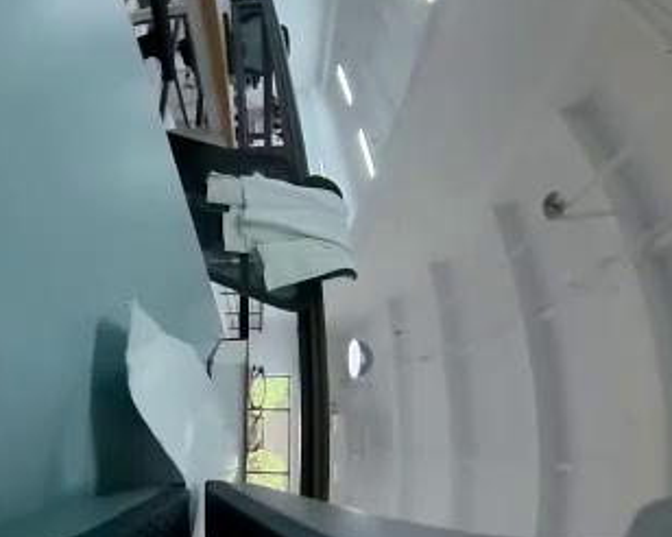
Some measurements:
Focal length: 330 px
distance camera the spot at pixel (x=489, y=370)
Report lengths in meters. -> ~4.159 meters
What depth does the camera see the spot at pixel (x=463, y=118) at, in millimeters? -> ~3283 millimeters
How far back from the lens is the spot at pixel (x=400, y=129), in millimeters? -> ~3348 millimeters
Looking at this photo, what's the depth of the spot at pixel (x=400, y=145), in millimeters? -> ~3523 millimeters
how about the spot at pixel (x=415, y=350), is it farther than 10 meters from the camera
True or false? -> false
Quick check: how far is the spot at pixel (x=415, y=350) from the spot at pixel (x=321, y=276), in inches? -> ~194.0 inches
